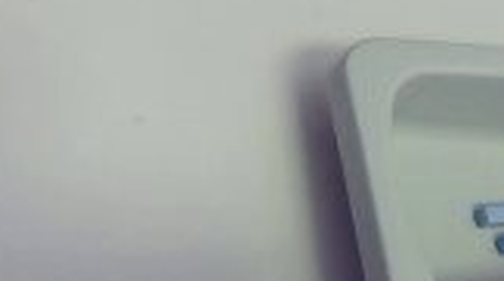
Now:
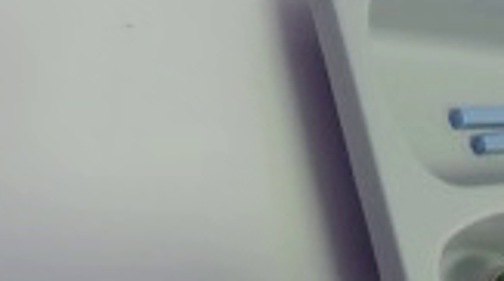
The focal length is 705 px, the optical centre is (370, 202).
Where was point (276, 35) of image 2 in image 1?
[290, 117]
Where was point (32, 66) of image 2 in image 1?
[34, 161]
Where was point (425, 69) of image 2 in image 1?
[448, 164]
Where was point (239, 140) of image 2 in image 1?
[250, 244]
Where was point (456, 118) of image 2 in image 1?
[480, 217]
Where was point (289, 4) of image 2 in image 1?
[308, 91]
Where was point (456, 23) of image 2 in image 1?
[484, 113]
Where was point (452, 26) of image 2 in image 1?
[480, 116]
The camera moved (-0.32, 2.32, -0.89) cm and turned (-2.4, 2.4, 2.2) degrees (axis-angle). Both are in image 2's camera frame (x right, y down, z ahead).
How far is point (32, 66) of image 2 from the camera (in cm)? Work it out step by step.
In image 1: (34, 161)
Lens distortion: too large to triangulate
Depth ≈ 17.6 cm
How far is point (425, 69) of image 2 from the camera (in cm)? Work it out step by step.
In image 1: (448, 164)
Lens distortion: small
Without the rotation = (448, 164) rotated by (2.4, -2.4, -2.2) degrees = (416, 132)
Shift in y = 132 - 69 = 63 px
Pixels from centre = 132 - 202 = -70 px
Depth = (focal length * move down - pixels from centre * move ahead) / shift = (705 * 2.32 - (-70) * (-0.89)) / 63 = (1635.6 - 62.3) / 63 = 1573.3 / 63 = 25.0 cm
